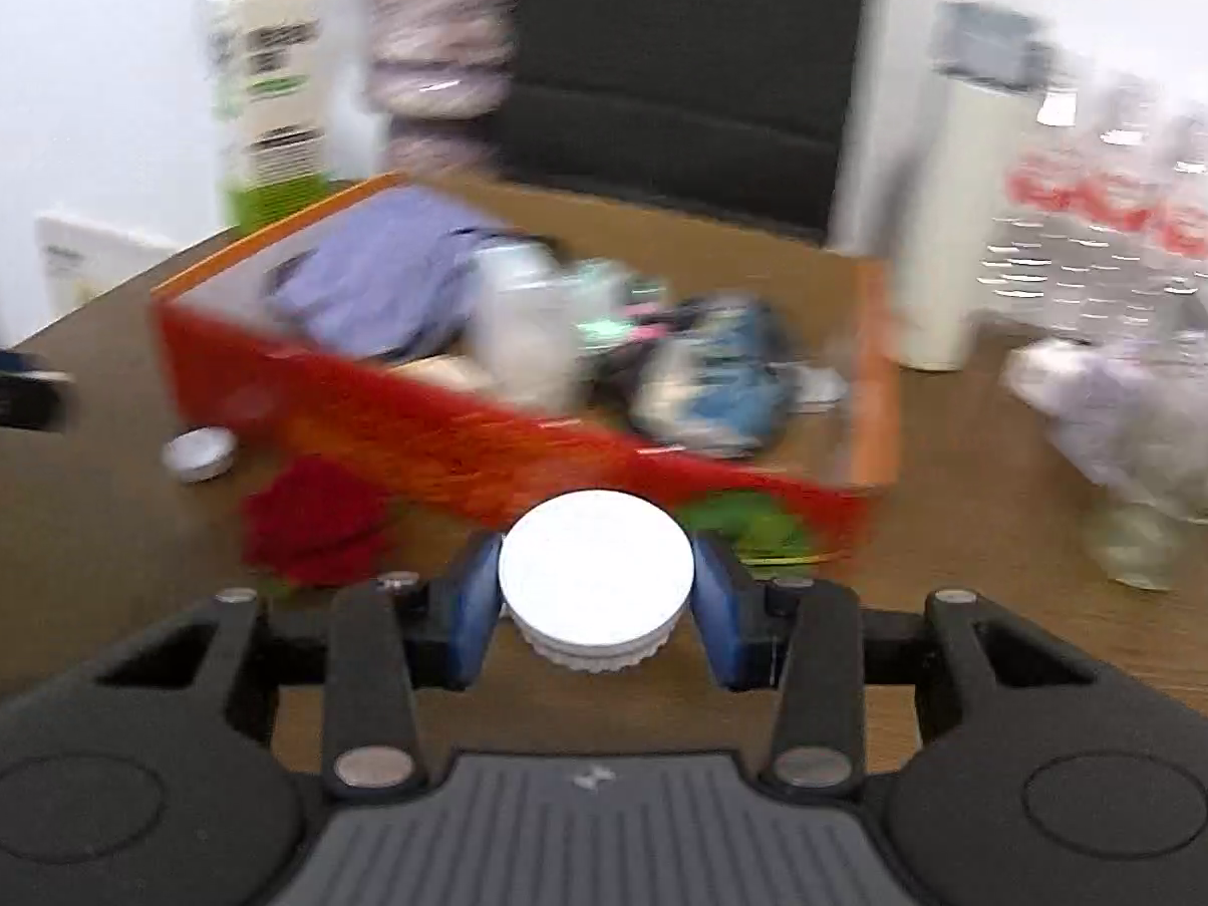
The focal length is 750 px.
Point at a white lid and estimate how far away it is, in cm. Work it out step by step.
Location: (596, 569)
Opposite edges: (499, 567), (692, 580)
Size in the image = √((692 − 499)² + (580 − 567)²) = 193 px
Real size ≈ 3.2 cm
Distance = focal length × real size / size in the image = 750 × 3.2 / 193 = 12.4 cm
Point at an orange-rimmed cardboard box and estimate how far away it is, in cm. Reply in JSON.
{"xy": [469, 456], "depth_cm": 28.0}
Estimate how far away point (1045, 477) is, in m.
0.36
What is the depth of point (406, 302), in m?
0.41
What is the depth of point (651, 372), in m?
0.34
